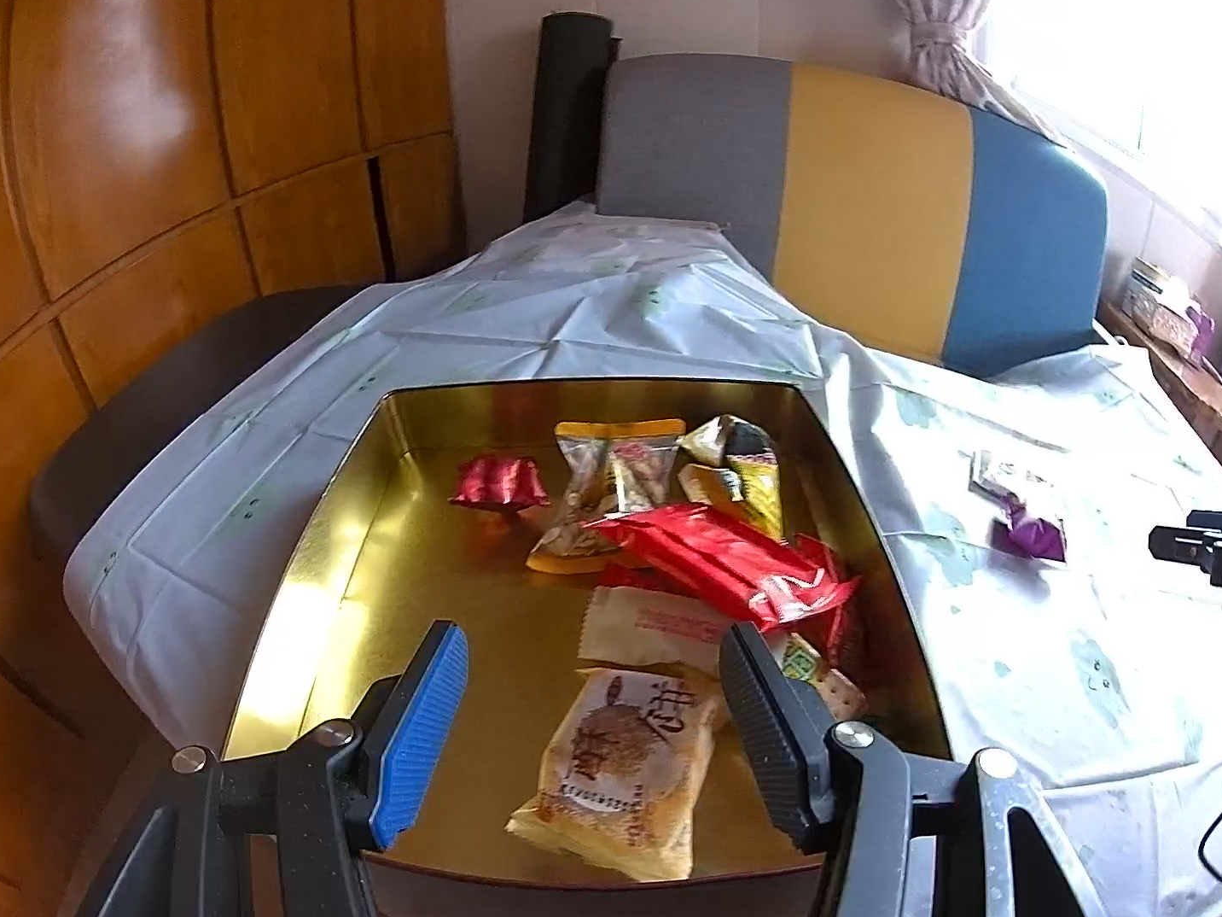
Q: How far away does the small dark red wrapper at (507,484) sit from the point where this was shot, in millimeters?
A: about 294 mm
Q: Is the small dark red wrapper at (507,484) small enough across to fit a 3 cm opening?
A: no
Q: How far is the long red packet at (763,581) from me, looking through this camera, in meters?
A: about 0.199 m
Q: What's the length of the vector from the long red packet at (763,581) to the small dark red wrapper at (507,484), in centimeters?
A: about 15.5 cm
